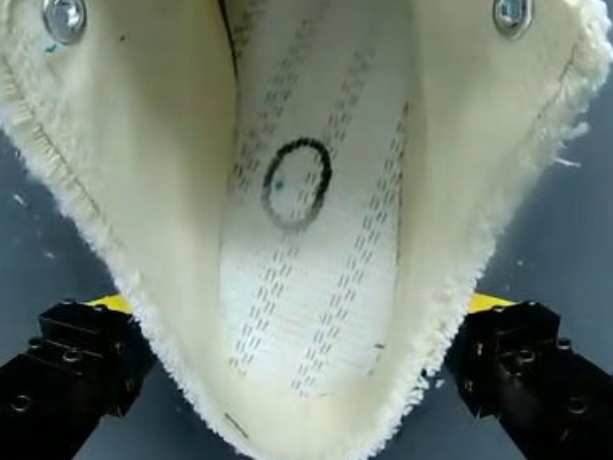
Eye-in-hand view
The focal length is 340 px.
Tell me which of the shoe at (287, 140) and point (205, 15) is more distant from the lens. The shoe at (287, 140).
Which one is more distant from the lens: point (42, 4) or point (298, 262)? Point (298, 262).
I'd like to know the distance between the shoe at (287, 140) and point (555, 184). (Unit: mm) Around 127 millimetres.
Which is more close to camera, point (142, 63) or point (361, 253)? Point (142, 63).
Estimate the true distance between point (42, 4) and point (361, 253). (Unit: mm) Around 115 millimetres.
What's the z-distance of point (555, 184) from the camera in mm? Around 129 millimetres.
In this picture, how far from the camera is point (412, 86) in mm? Around 115 millimetres.
